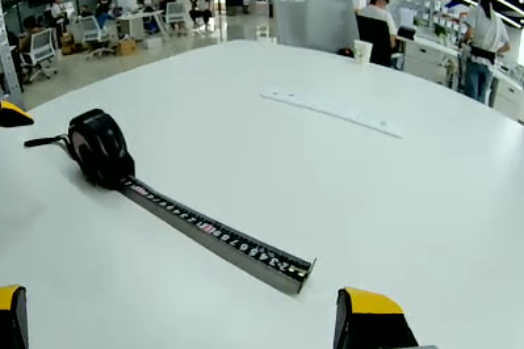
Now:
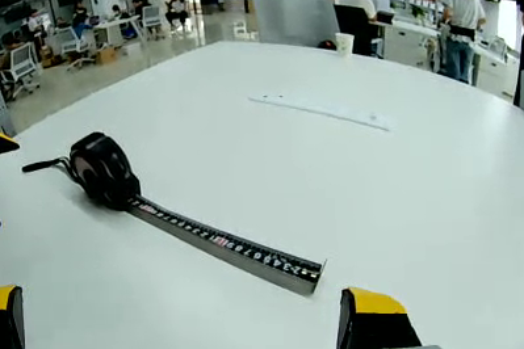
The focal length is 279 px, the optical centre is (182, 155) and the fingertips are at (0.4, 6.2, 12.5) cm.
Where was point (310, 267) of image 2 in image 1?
[298, 264]
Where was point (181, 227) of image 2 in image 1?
[170, 211]
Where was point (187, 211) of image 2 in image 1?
[177, 197]
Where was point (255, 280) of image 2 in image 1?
[240, 273]
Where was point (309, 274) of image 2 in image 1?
[296, 272]
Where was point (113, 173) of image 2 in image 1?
[108, 150]
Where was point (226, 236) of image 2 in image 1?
[214, 224]
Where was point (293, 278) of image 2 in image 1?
[279, 275]
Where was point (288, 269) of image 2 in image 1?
[274, 264]
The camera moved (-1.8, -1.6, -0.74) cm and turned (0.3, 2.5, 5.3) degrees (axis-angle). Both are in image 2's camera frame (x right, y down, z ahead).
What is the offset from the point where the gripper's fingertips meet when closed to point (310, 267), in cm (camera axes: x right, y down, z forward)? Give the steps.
Same point in image 1: (298, 264)
Lens distortion: too large to triangulate
Estimated depth ≈ 20.9 cm
Right of the camera ≈ 11.1 cm
Down from the camera ≈ 9.7 cm
From the fingertips = (right, down, depth) - fingertips = (11.1, 9.7, 20.9) - (0.4, 6.2, 12.5) = (10.7, 3.5, 8.4) cm
Is that point where the fingertips would close? no
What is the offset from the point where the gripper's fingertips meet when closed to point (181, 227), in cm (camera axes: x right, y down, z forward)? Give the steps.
Same point in image 1: (170, 211)
Lens distortion: small
With the camera's turn undone = (170, 211) rotated by (-0.3, -2.5, -5.3) degrees = (163, 214)
Disparity in x = 163 - 181 = -18 px
Pixels from centre = 163 - 182 = -19 px
Depth = (focal length · move right - pixels from centre · move ahead) / disparity = (279 · (-1.8) - (-19) · (-0.74)) / (-18) = (-502.2 - 14.06) / (-18) = -516.26 / (-18) = 28.7 cm
Right of the camera ≈ 0.0 cm
Down from the camera ≈ 7.6 cm
From the fingertips = (right, down, depth) - fingertips = (0.0, 7.6, 28.7) - (0.4, 6.2, 12.5) = (-0.4, 1.4, 16.2) cm
Is that point where the fingertips would close? no
